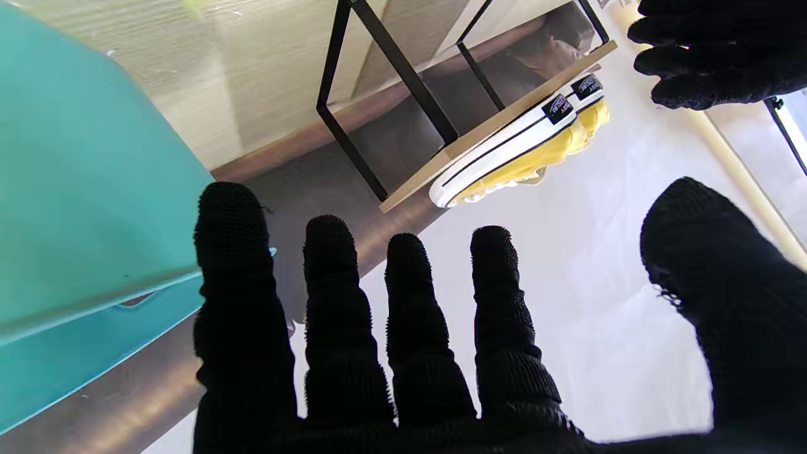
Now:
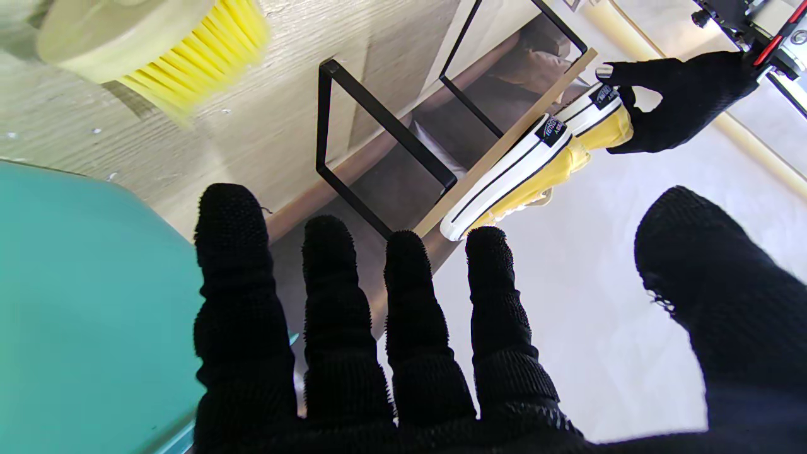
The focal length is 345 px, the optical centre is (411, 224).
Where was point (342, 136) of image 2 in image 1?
[348, 78]
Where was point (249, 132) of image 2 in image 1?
[257, 46]
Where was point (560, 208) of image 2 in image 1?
[548, 197]
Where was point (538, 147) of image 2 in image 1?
[541, 123]
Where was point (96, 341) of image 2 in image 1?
[78, 188]
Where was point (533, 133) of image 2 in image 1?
[540, 108]
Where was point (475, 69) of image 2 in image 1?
[494, 44]
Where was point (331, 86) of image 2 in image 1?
[349, 18]
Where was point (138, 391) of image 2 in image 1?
[115, 243]
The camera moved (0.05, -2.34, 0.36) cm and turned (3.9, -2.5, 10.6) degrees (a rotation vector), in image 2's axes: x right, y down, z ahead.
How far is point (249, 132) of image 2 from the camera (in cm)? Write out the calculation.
Same point in image 1: (257, 46)
Lens distortion: small
With the camera's turn undone = (257, 46) rotated by (-3.9, 2.5, -10.6) degrees = (252, 106)
Shift in y = 106 - 132 = -26 px
Pixels from centre = 106 - 224 = -118 px
Depth = (focal length × move down - pixels from centre × move ahead) / shift = (345 × (-2.34) - (-118) × 0.36) / (-26) = (-807.3 - (-42.48)) / (-26) = -764.82 / (-26) = 29.4 cm
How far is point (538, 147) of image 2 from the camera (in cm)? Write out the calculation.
Same point in image 1: (541, 123)
Lens distortion: small
With the camera's turn undone = (541, 123) rotated by (-3.9, 2.5, -10.6) degrees = (537, 123)
Shift in y = 123 - 147 = -24 px
Pixels from centre = 123 - 224 = -101 px
Depth = (focal length × move down - pixels from centre × move ahead) / shift = (345 × (-2.34) - (-101) × 0.36) / (-24) = (-807.3 - (-36.36)) / (-24) = -770.94 / (-24) = 32.1 cm
